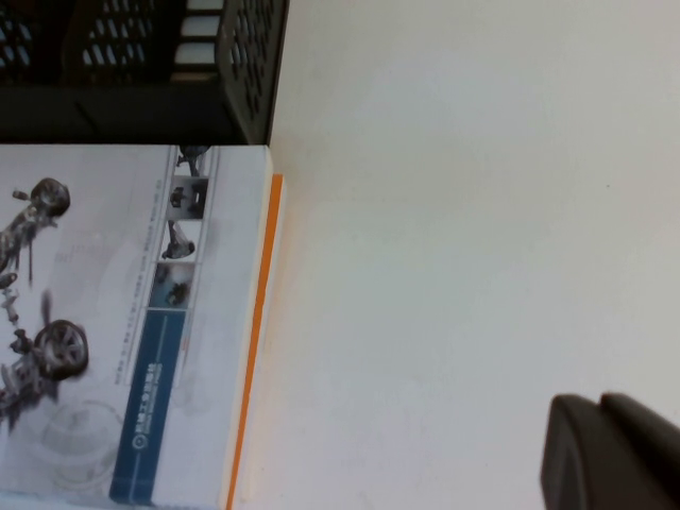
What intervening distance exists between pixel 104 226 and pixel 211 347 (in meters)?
0.093

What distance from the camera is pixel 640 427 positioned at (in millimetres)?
100

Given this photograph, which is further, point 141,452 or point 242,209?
point 242,209

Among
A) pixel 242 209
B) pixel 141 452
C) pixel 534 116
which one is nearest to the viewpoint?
pixel 141 452

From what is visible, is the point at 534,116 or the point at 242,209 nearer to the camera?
the point at 242,209

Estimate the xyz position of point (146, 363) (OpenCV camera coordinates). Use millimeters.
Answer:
(-95, 47, 319)

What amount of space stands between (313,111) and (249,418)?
0.670 ft

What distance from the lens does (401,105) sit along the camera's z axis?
0.421m

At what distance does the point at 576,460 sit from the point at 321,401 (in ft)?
0.869

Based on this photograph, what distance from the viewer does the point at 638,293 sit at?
1.179 ft

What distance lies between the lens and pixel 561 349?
1.155 feet

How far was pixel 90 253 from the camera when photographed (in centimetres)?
34.4

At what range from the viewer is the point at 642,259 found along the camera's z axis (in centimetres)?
36.6

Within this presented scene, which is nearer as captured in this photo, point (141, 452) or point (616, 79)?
point (141, 452)

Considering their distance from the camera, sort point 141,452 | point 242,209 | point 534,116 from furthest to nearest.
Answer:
1. point 534,116
2. point 242,209
3. point 141,452

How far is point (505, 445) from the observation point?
33.7cm

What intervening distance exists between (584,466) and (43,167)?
0.350 m

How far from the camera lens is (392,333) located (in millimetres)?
365

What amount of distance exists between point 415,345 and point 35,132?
0.246 m

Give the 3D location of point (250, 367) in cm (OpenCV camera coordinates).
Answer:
(-4.6, 5.2, 33.9)

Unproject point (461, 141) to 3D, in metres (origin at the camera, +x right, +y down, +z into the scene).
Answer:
(0.078, -0.080, 0.406)

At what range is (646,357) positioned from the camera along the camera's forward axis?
346mm

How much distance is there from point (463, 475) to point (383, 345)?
8.0 centimetres
